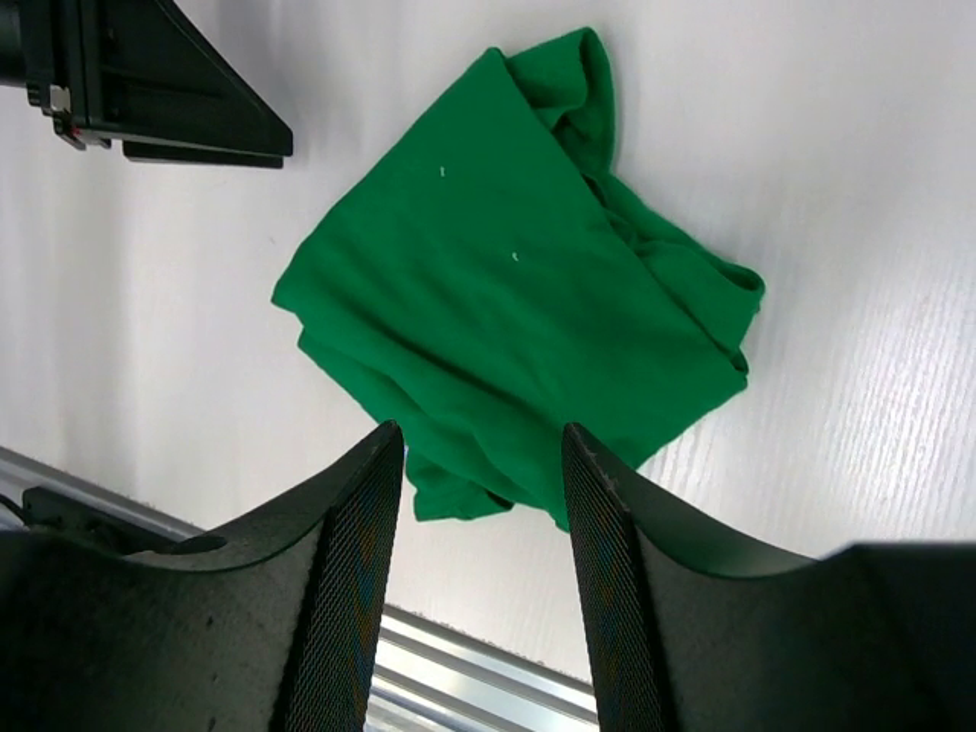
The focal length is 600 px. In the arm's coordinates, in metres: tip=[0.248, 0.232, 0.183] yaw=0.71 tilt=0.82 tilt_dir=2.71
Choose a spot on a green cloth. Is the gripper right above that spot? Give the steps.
Green cloth: pixel (490, 290)
Where the gripper would land: (602, 368)
Error right in the image ≈ -0.052 m
Error up in the image ≈ 0.034 m
Image right, in the arm's axes = (cos(yaw), sin(yaw)) = (cos(0.71), sin(0.71)) = (0.758, 0.652)
Image up, in the arm's axes = (-sin(yaw), cos(yaw)) = (-0.652, 0.758)
Move = error right × image right + error up × image up = -0.052 × (0.758, 0.652) + 0.034 × (-0.652, 0.758) = (-0.062, -0.008) m
Target = tip + move = (0.248, 0.232) + (-0.062, -0.008) = (0.186, 0.224) m
Distance to move = √((-0.062)² + (-0.008)²) = 0.063 m
Lined up (within 0.02 m)? 0.063 ≥ 0.02, so no
